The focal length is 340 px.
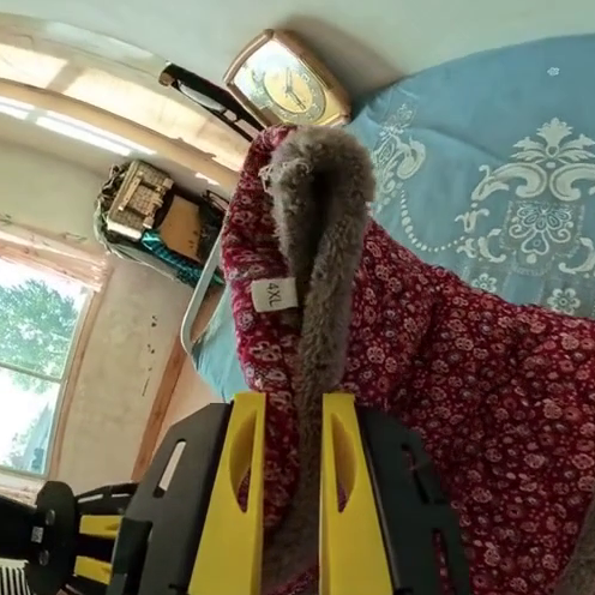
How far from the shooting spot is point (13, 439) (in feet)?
9.59

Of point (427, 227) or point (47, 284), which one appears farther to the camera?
point (47, 284)

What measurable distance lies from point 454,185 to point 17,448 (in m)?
4.75

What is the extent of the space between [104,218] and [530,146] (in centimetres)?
291.0

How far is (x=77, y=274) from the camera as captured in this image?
3.08m

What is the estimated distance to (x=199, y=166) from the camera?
2.48m

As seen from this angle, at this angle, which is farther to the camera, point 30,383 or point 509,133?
point 30,383

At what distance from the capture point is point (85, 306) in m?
3.19

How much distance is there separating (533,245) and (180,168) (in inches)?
101.59

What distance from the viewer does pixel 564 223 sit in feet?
1.34

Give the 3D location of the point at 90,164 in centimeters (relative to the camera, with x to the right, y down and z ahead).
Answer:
(-203.3, -148.0, 302.9)

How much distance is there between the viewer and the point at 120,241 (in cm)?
275.5

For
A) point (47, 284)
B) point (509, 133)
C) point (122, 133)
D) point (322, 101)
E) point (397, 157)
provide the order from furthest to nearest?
point (47, 284)
point (122, 133)
point (322, 101)
point (397, 157)
point (509, 133)

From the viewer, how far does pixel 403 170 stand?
0.77 m

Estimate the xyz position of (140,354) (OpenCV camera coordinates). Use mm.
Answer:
(-1741, 554, 3471)

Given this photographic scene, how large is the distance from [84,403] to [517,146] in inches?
160.39

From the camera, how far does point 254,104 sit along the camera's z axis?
130.3cm

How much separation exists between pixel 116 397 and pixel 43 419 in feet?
3.34

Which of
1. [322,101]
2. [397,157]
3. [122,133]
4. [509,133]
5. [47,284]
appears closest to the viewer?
[509,133]

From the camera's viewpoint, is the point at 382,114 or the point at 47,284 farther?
the point at 47,284

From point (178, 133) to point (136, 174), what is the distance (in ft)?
1.87

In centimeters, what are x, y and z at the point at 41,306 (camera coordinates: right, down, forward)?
(-270.1, -9.0, 301.9)

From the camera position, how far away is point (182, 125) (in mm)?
2059
